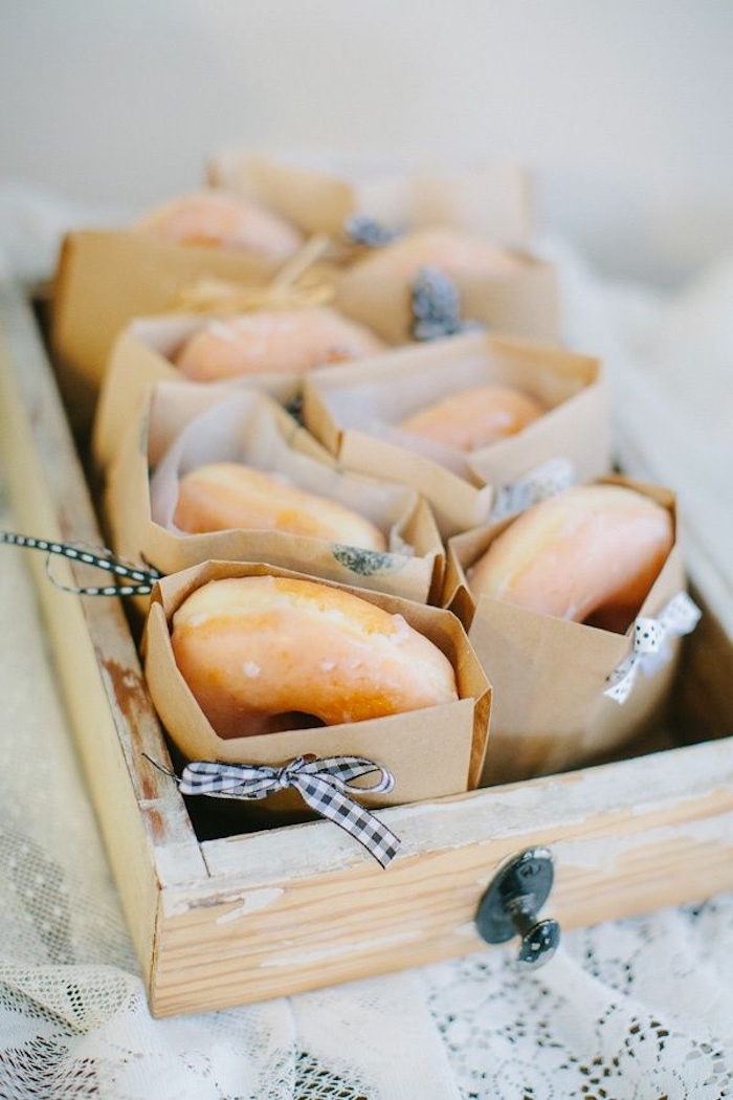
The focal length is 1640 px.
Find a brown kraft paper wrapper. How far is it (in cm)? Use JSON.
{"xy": [380, 741], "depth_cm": 49.5}
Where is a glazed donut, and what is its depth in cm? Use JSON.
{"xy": [302, 656], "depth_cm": 50.5}
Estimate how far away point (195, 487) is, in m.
0.585
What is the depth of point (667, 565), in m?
0.569
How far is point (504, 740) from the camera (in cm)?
56.6
